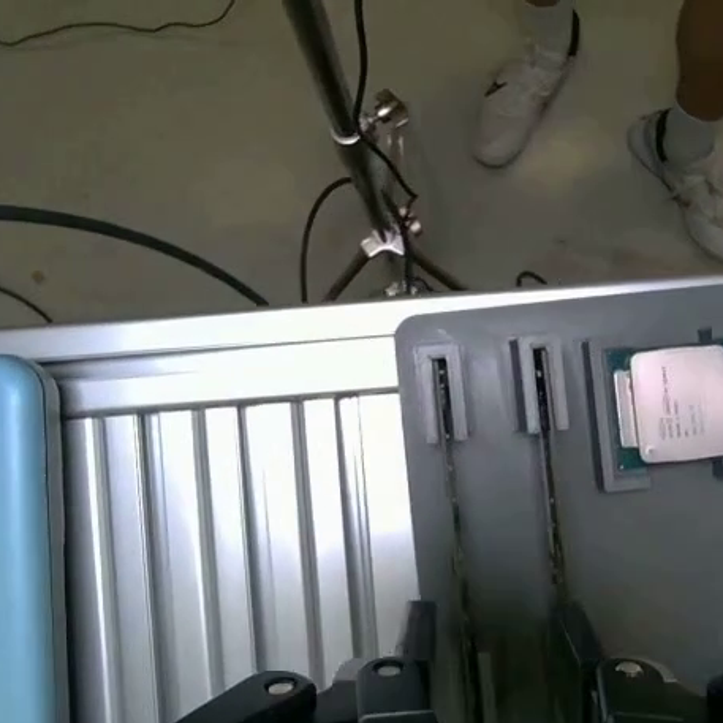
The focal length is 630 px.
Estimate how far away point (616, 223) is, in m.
1.11
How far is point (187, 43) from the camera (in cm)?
110.7
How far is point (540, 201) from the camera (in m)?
1.11
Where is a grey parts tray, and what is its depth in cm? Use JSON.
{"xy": [696, 560], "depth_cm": 24.3}
